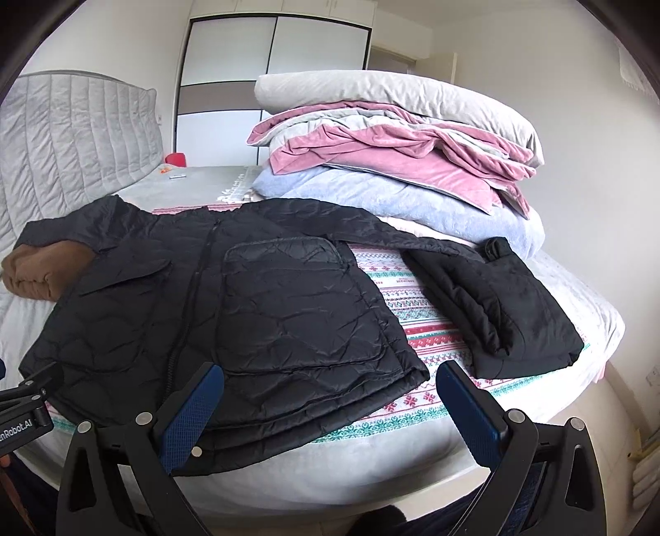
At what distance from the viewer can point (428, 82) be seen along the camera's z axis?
1.647ft

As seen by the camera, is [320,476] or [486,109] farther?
[486,109]

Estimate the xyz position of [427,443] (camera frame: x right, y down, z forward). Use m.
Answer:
(0.102, 0.168, 0.220)

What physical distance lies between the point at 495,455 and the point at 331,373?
220mm

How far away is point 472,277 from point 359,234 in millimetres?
262

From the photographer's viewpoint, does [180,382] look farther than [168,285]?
No

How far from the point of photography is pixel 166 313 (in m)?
0.302

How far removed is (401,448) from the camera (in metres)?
0.217

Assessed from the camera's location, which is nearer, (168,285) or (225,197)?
(168,285)

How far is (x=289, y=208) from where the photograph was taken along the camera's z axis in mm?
640

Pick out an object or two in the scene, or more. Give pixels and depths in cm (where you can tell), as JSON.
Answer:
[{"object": "folded black garment", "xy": [499, 313], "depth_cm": 30.4}, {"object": "wardrobe", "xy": [272, 62]}]

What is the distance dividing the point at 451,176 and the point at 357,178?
275 mm

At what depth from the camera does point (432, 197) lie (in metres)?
0.655

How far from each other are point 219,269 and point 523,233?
813mm

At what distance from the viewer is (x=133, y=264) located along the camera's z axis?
0.379m

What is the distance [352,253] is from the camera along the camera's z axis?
1.663 ft

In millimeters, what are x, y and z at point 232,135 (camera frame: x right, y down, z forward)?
(-922, -1411, 1947)

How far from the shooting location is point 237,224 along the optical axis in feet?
1.723
